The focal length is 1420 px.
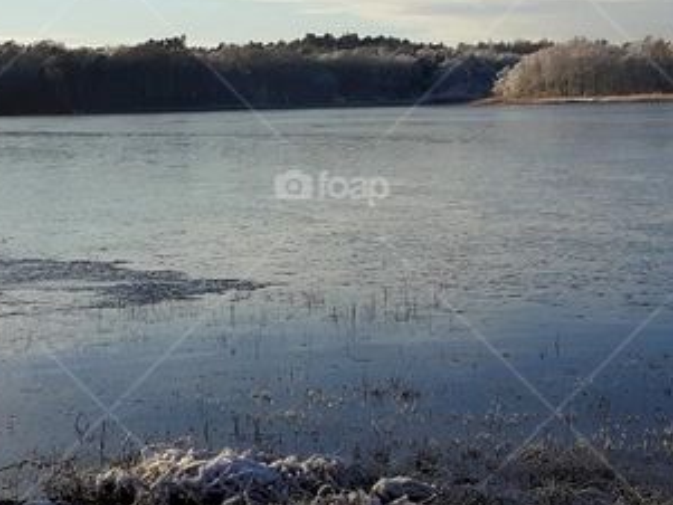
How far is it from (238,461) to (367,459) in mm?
1480

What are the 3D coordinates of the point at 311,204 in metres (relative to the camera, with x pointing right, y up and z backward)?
(-0.61, 1.21, -35.04)

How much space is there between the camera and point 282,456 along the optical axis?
11417 millimetres

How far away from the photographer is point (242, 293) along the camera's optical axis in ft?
69.0

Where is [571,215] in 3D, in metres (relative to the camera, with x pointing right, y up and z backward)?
(5.00, 0.81, -30.46)

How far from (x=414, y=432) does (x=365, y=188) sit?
26.5 m

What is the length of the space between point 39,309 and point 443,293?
5766 mm

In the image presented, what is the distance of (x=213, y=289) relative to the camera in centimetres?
2153

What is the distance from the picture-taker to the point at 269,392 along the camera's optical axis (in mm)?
14577

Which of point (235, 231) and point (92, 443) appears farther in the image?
point (235, 231)

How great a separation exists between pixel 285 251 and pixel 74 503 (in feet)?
51.1

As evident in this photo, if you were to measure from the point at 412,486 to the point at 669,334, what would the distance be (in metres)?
7.67

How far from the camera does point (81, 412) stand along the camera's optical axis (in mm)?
13805

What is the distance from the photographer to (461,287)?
834 inches

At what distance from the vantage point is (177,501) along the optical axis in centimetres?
1036

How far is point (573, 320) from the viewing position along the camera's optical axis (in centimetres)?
1824

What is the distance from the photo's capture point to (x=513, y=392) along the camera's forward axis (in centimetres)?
1435

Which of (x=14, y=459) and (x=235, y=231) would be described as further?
(x=235, y=231)

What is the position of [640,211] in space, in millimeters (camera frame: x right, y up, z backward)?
(6595, 926, -31025)

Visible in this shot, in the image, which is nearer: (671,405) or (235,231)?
(671,405)

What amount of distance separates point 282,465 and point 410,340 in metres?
6.51
